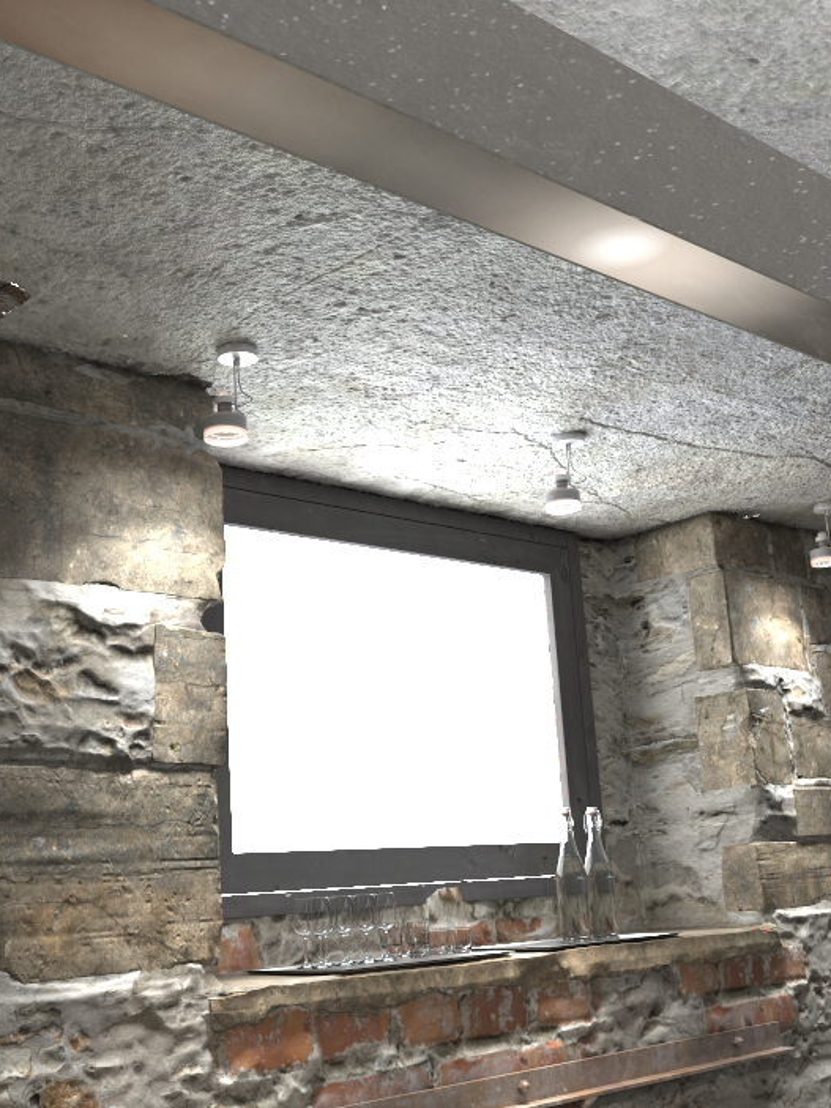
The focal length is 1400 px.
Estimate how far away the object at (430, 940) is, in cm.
287.0
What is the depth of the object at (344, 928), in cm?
272.5
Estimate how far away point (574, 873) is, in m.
3.09
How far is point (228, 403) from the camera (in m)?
2.37
